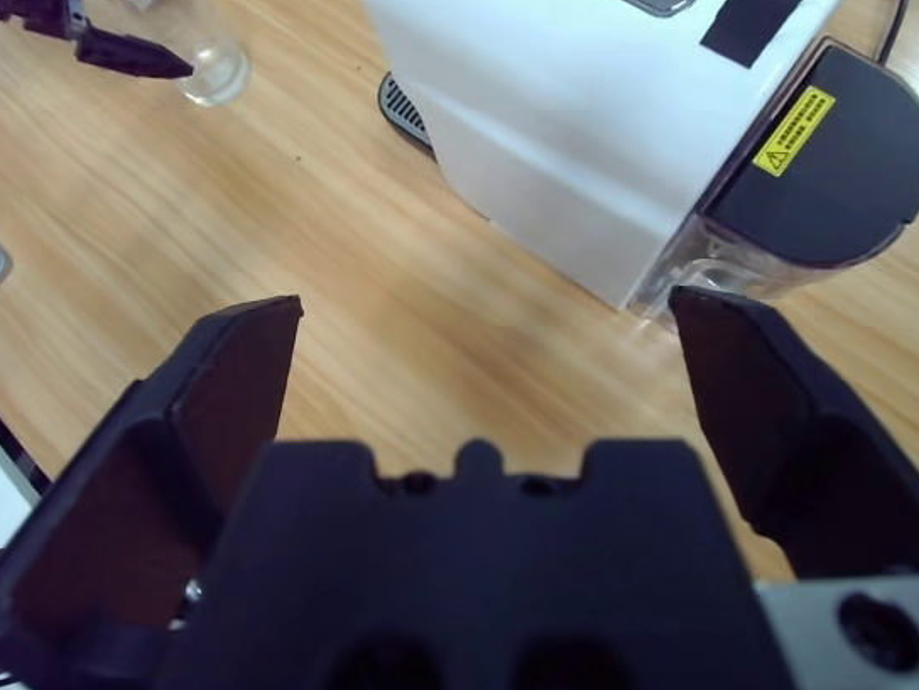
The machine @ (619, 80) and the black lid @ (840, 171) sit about 104 mm from each other.
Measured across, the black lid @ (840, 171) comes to 67 mm.
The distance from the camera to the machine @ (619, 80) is 191 mm.
